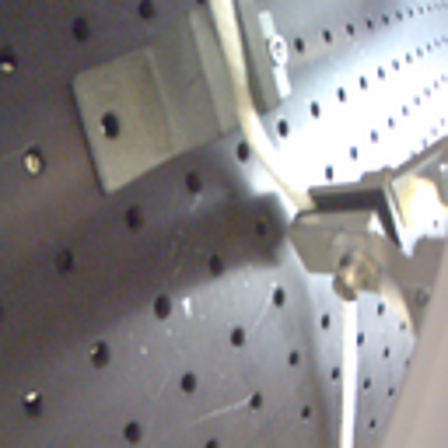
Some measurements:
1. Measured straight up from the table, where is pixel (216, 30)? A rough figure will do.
approximately 3 cm
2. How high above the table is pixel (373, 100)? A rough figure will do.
approximately 0 cm
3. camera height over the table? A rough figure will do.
approximately 11 cm
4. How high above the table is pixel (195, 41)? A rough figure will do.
approximately 3 cm
